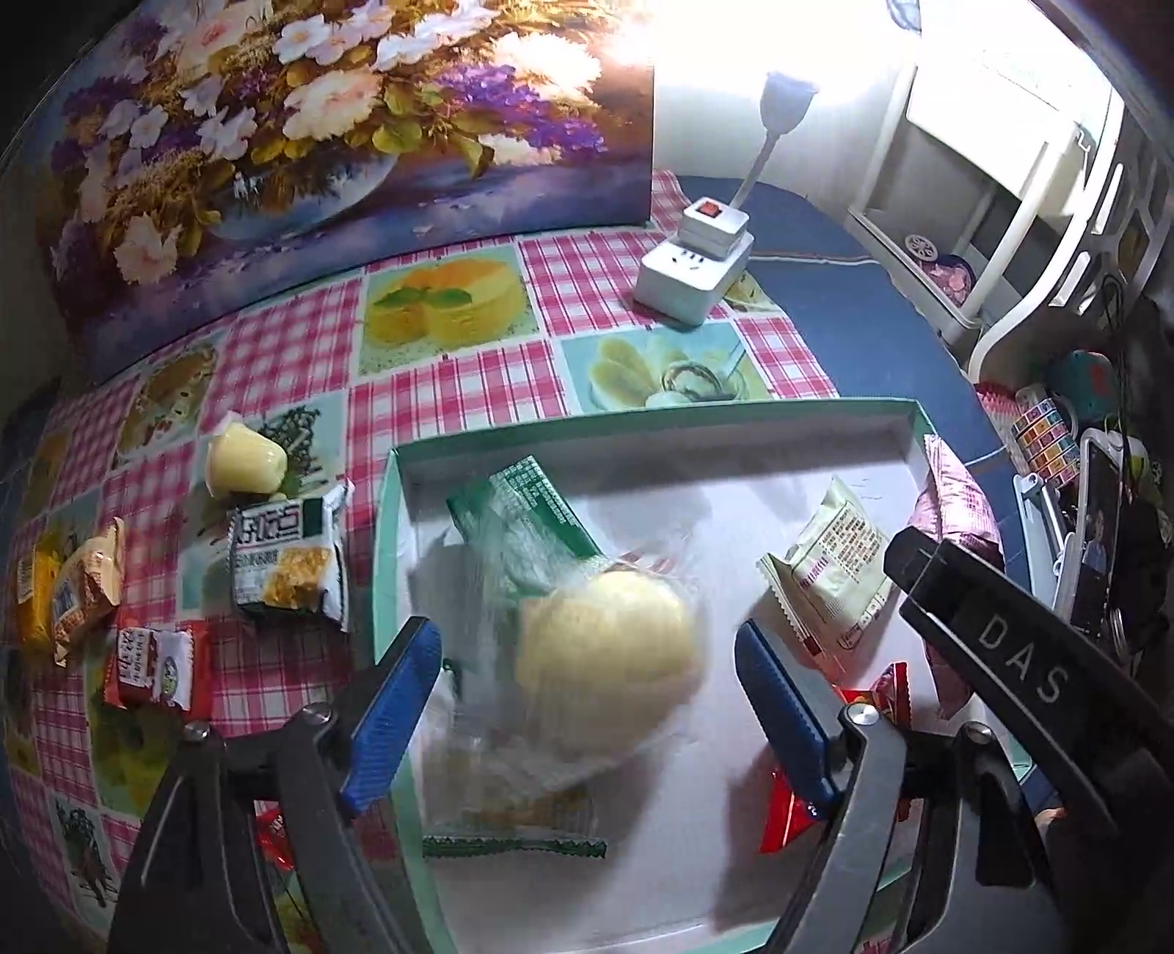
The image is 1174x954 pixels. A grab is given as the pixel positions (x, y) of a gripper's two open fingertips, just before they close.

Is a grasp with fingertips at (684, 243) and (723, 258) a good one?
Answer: No

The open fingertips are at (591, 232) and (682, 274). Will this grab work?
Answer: No

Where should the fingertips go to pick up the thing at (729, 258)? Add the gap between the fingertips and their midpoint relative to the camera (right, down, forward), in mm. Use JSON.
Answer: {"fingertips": [[657, 233], [751, 271]], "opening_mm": 70, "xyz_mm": [81, -172, 264]}

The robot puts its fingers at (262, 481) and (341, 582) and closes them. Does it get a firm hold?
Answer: No

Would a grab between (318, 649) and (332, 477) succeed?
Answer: Yes

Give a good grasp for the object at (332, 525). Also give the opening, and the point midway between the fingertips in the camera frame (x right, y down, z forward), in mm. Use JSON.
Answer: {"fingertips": [[291, 647], [353, 477]], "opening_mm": 86, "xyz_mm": [-120, 25, 177]}

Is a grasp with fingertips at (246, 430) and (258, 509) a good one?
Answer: Yes

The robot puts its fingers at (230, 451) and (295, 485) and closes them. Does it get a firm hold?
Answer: Yes

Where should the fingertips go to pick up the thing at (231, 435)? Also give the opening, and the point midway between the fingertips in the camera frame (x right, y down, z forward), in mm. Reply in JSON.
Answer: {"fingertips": [[201, 495], [315, 458]], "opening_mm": 83, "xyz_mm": [-176, -14, 191]}

